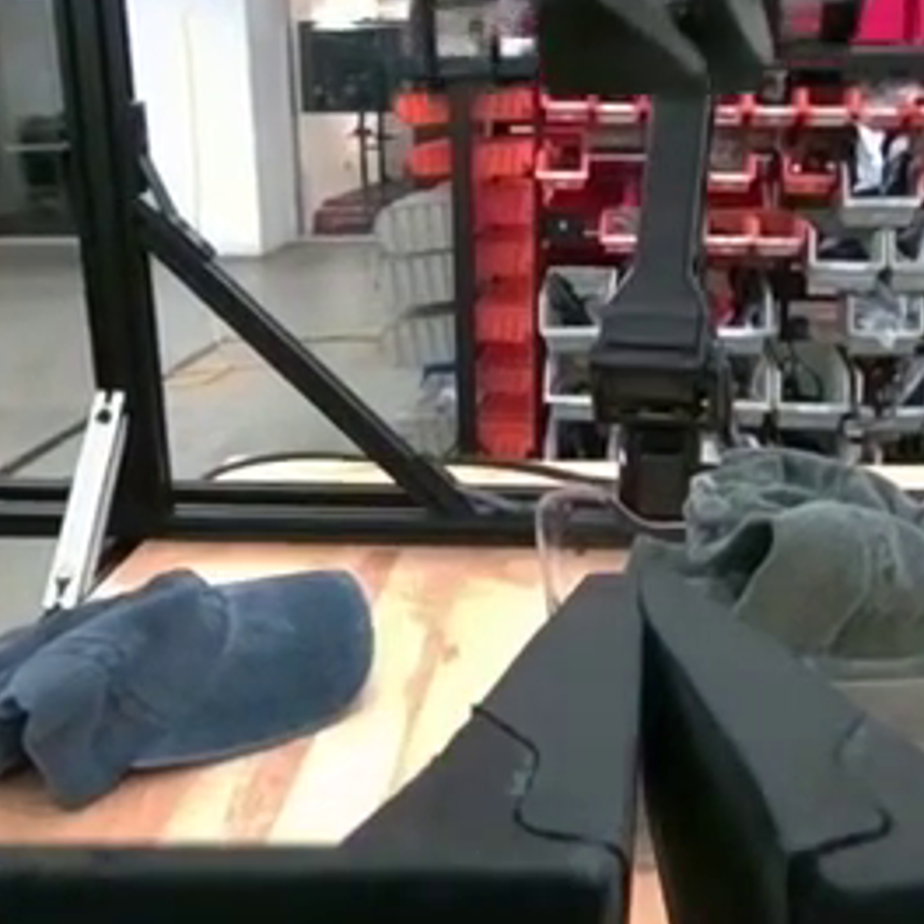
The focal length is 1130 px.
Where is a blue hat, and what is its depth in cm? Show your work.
Pixel: (187, 673)
Endpoints: (124, 595), (177, 765)
Apparent span = sqrt((177 - 124)**2 + (765 - 595)**2) = 178 px
Physical span ~ 8.1 cm
Depth = focal length * physical span / apparent span = 1130 * 8.1 / 178 = 51.4 cm
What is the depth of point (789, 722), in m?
0.072
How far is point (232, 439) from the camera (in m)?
3.570
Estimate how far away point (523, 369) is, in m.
2.670
